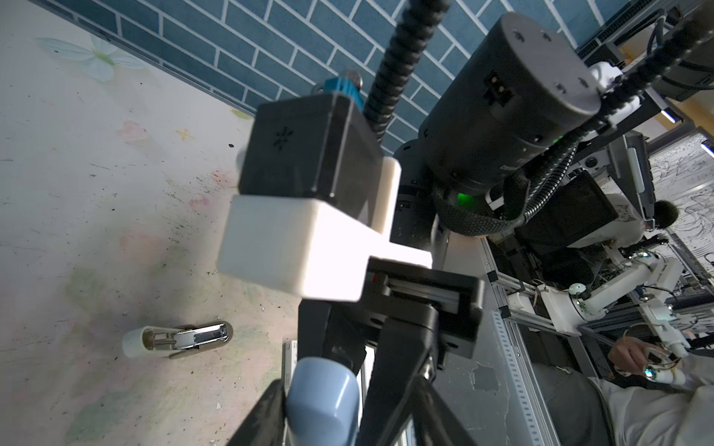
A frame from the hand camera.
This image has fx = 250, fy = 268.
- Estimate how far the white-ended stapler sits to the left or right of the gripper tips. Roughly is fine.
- left 18 centimeters
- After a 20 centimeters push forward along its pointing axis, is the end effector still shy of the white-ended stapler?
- no
